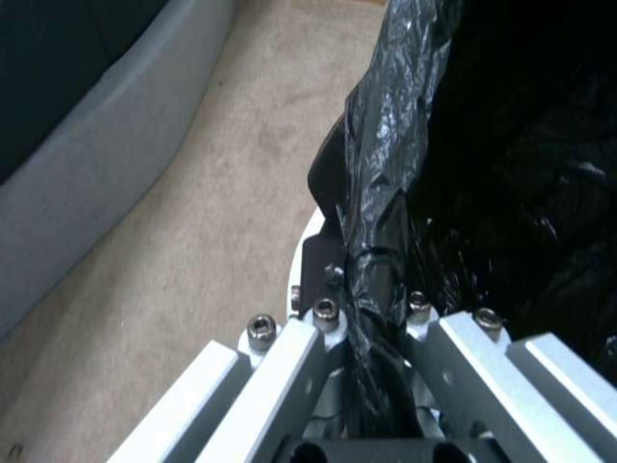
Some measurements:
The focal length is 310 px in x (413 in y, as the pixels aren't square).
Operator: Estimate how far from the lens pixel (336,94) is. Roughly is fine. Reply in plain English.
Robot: I'd say 774 mm.
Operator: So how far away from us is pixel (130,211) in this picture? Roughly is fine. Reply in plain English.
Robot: 603 mm or so.
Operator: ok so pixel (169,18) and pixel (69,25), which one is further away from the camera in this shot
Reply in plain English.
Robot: My answer is pixel (169,18).
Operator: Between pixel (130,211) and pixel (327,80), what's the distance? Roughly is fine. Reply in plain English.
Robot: Approximately 523 mm.
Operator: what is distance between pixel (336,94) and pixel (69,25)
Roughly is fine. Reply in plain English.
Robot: Just about 537 mm.
